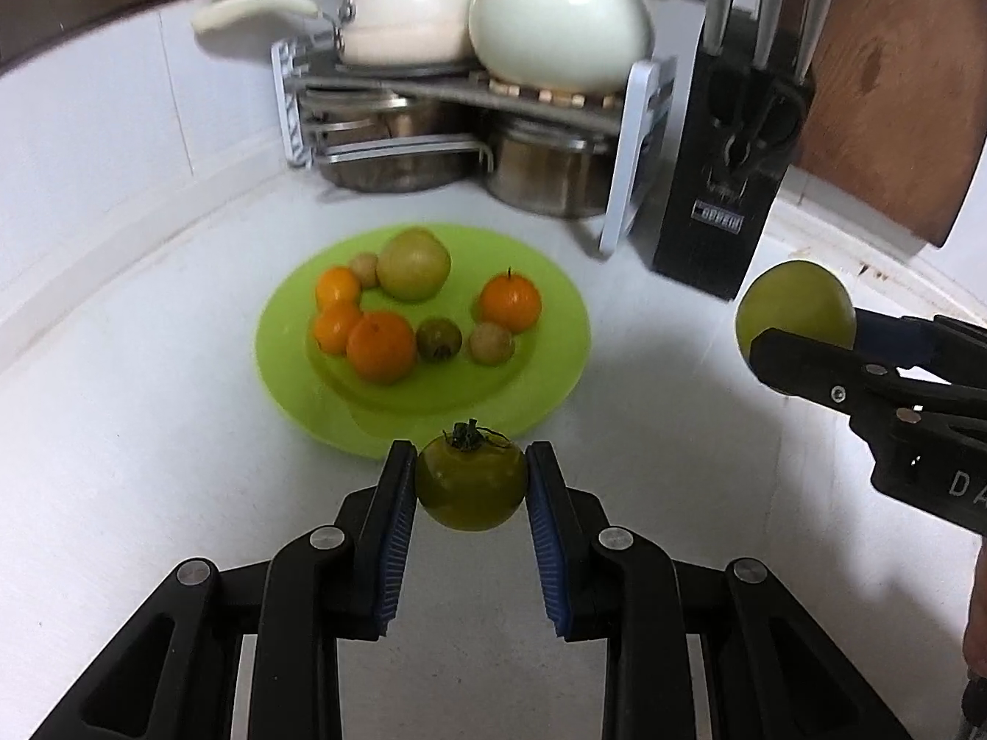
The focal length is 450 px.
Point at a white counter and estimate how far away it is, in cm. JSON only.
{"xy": [109, 466], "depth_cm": 21.2}
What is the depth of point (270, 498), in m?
0.213
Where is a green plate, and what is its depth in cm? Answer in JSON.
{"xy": [550, 349], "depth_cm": 27.8}
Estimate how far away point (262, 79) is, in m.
0.423
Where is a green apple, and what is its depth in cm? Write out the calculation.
Position in the image: (414, 263)
Opposite edges: (386, 293), (439, 240)
Size in pixels = sqrt((439 - 386)^2 + (293 - 240)^2) = 75 px
Real size ≈ 5.1 cm
Distance from the camera = focal length * real size / size in pixels = 450 * 5.1 / 75 = 30.6 cm
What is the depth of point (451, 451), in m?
0.107
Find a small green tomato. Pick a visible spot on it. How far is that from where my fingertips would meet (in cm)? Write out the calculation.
Where the fingertips would meet: pixel (469, 456), depth ≈ 13.1 cm
Small green tomato: pixel (472, 480), depth ≈ 10.2 cm
Ahead = object depth - fingertip depth = 10.2 - 13.1 = -2.9 cm
Right of the fingertips ≈ 0.1 cm
Down from the fingertips ≈ -0.2 cm
Straight-line distance = sqrt(ahead^2 + right^2 + down^2) = sqrt((-2.9)^2 + 0.1^2 + (-0.2)^2) = 2.9 cm
